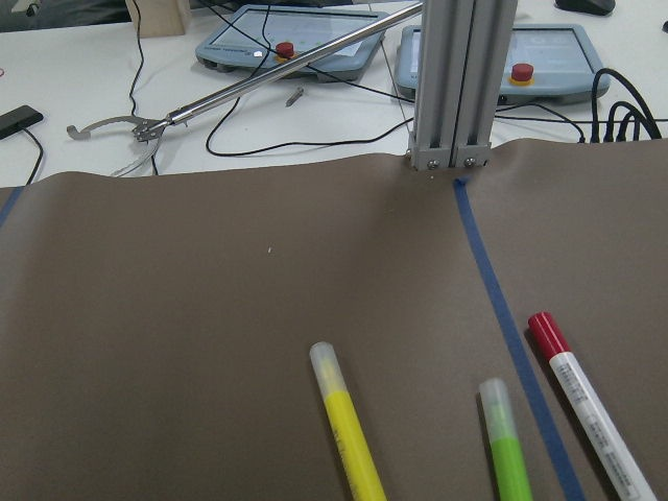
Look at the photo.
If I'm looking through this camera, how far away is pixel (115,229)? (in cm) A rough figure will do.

41 cm

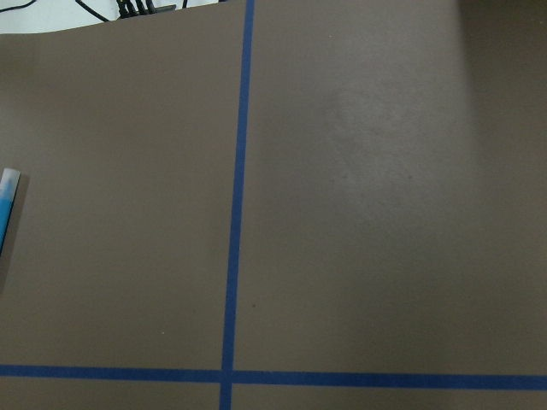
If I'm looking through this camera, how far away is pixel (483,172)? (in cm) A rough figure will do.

34 cm

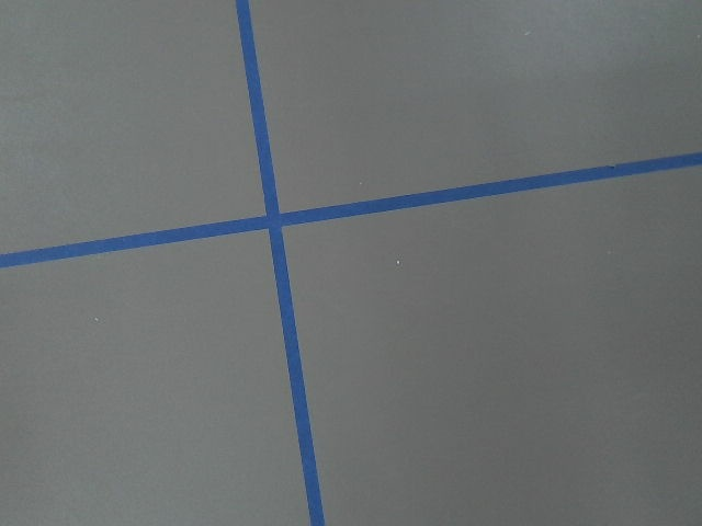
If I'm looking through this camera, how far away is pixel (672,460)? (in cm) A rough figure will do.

39 cm

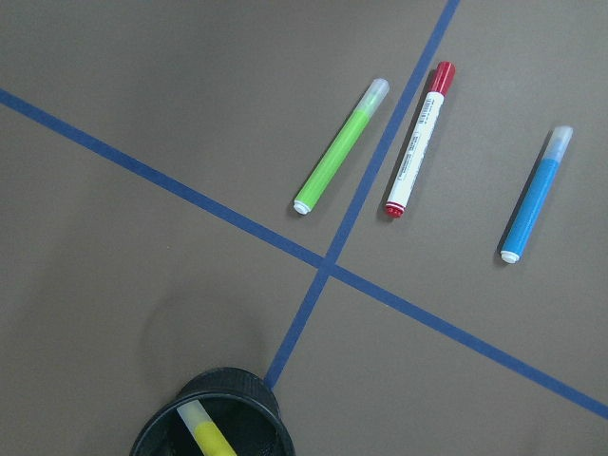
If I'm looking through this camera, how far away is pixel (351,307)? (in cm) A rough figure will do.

35 cm

